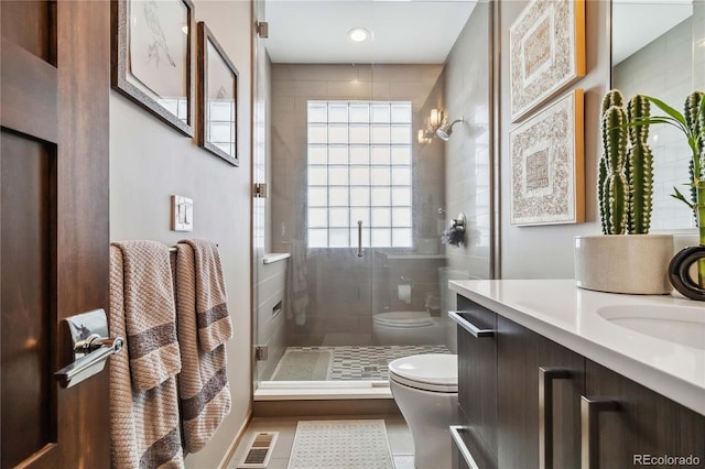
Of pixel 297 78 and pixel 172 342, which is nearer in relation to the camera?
pixel 172 342

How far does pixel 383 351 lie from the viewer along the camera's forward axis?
2.76m

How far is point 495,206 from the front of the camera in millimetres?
2225

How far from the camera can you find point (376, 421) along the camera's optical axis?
2.17 meters

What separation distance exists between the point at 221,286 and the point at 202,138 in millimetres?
547

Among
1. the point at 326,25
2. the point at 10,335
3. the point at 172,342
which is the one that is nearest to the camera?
the point at 10,335

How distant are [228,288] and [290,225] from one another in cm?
118

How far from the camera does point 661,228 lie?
1034mm

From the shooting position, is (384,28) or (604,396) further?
(384,28)

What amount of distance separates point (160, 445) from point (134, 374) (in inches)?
8.5

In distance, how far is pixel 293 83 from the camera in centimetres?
301

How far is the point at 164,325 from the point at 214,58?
3.72 feet

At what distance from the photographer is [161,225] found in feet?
3.68

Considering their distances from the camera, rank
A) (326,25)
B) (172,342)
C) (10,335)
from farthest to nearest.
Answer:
(326,25) → (172,342) → (10,335)

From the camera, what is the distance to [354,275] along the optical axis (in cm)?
297

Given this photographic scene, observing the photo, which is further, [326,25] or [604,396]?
[326,25]

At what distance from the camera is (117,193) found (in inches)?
35.8

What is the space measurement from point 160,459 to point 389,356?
1977 millimetres

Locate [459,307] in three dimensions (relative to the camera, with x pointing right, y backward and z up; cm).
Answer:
(33, -119, -23)

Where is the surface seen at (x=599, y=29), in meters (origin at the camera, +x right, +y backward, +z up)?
(0.82, -1.27, 0.68)

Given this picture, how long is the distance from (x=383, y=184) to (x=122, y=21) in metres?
2.19

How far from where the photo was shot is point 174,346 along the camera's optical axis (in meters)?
0.94

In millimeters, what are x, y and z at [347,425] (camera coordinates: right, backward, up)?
(-27, -2121, -1056)
